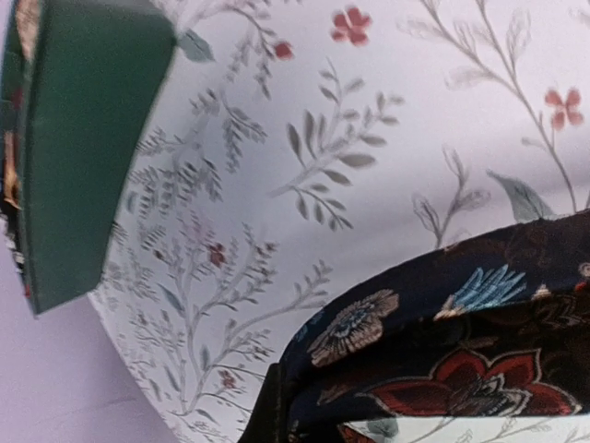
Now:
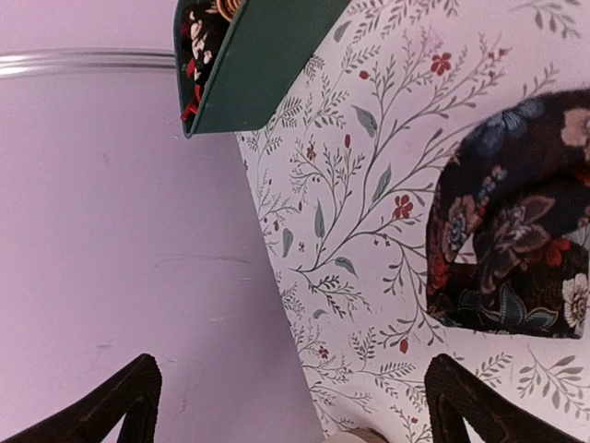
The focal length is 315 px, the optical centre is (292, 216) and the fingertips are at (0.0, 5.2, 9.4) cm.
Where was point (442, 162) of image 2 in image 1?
[244, 349]
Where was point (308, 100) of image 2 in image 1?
[124, 268]
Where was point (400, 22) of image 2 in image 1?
[175, 202]
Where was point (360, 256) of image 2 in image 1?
[214, 410]
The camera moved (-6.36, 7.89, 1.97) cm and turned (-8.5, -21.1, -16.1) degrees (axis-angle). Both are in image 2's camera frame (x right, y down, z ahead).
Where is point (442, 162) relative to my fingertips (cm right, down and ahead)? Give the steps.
In image 1: (244, 349)
Lens distortion: too large to triangulate
Depth ≈ 16.0 cm
Right of the camera ≈ 8.3 cm
Down from the camera ≈ -3.0 cm
From the fingertips = (right, down, depth) − fingertips = (8.3, -3.0, 16.0) − (0.0, 5.2, 9.4) = (8.3, -8.2, 6.6) cm
If I closed now, would that point be between the fingertips? no
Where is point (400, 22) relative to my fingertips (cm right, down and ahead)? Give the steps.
In image 1: (175, 202)
Lens distortion: too large to triangulate
Depth ≈ 16.7 cm
Right of the camera ≈ 6.9 cm
Down from the camera ≈ -12.4 cm
From the fingertips = (right, down, depth) − fingertips = (6.9, -12.4, 16.7) − (0.0, 5.2, 9.4) = (6.9, -17.6, 7.3) cm
If I closed now, would that point be between the fingertips? no
